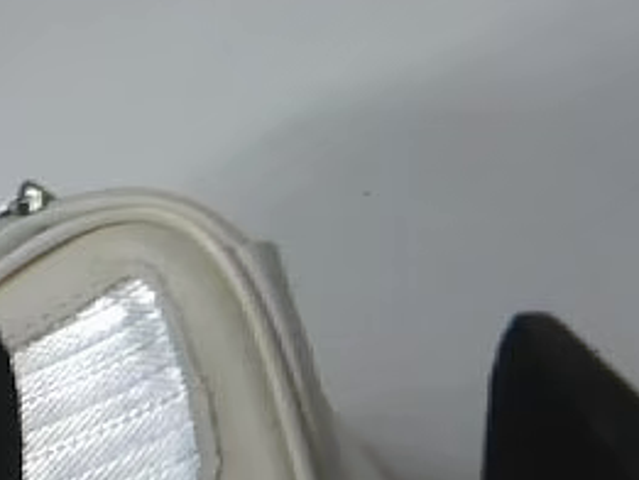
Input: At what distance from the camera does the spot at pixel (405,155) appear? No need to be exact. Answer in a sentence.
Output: As far as I can tell, the spot at pixel (405,155) is 37cm from the camera.
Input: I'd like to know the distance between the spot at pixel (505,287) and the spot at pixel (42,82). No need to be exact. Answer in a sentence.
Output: The 3D distance between the spot at pixel (505,287) and the spot at pixel (42,82) comes to 18cm.
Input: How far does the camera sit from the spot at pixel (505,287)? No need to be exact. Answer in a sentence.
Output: In camera coordinates, the spot at pixel (505,287) has a depth of 34cm.
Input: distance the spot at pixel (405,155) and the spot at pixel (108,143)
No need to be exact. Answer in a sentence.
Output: The direct distance between the spot at pixel (405,155) and the spot at pixel (108,143) works out to 10cm.
